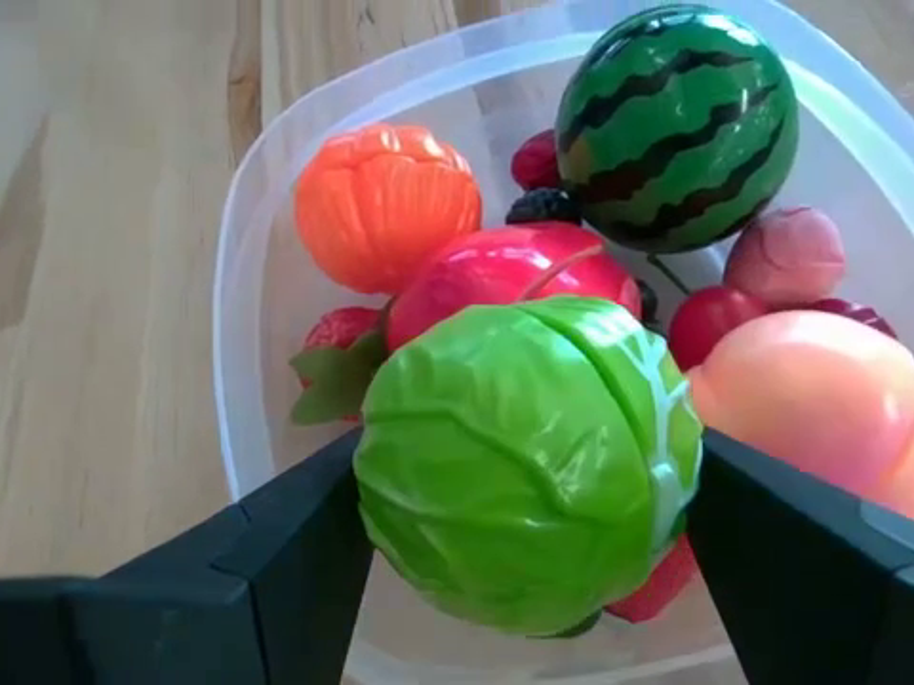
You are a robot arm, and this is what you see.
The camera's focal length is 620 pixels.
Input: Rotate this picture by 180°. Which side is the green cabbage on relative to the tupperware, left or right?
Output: left
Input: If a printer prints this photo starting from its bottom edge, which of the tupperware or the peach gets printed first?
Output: the peach
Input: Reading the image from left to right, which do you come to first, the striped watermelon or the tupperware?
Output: the tupperware
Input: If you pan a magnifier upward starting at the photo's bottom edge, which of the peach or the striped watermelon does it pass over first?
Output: the peach
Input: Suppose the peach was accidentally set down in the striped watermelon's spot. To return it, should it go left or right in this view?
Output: right
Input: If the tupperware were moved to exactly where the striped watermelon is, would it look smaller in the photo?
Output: no
